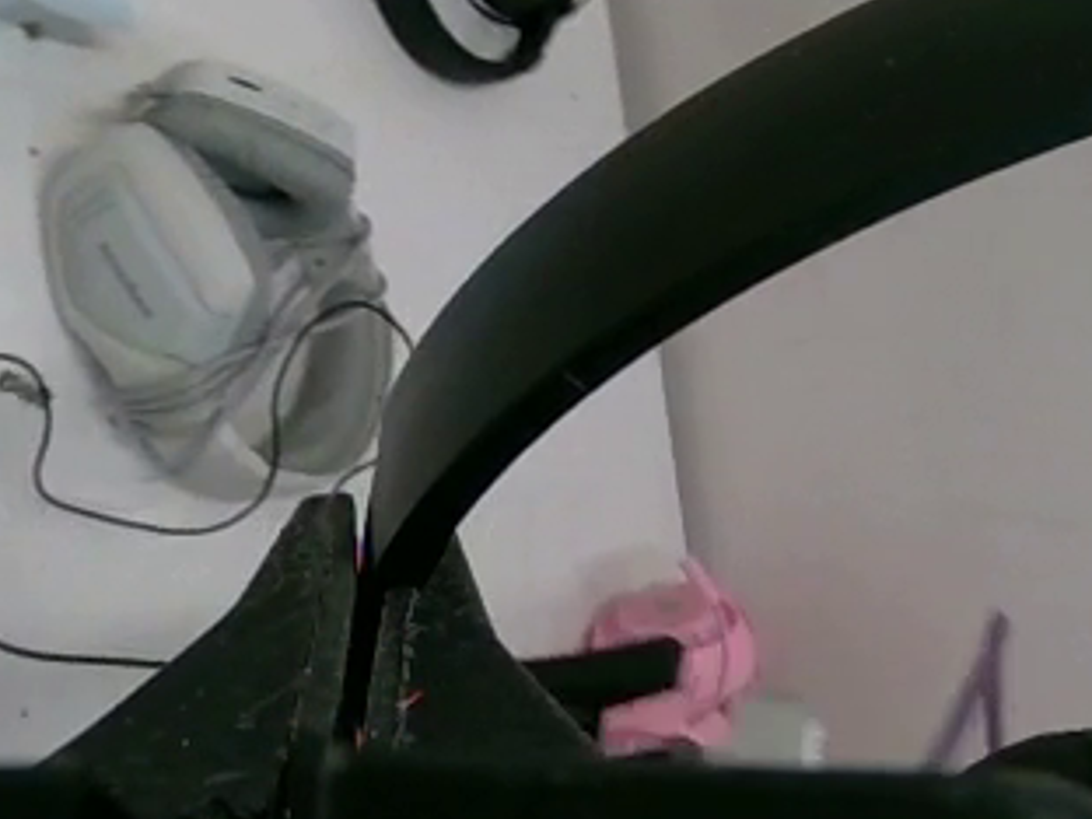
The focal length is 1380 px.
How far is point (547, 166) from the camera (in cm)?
95.4
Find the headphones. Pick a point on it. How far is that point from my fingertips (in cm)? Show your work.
Where the fingertips would meet: pixel (381, 534), depth: about 14.9 cm
Headphones: pixel (208, 236), depth: about 58.5 cm
Ahead = object depth - fingertip depth = 58.5 - 14.9 = 43.6 cm
Right of the fingertips: about -9.1 cm
Down from the fingertips: about -7.8 cm
Distance = sqrt(ahead^2 + right^2 + down^2) = sqrt(43.6^2 + (-9.1)^2 + (-7.8)^2) = 45.2 cm
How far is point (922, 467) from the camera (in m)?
0.92
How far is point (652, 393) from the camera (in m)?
1.02
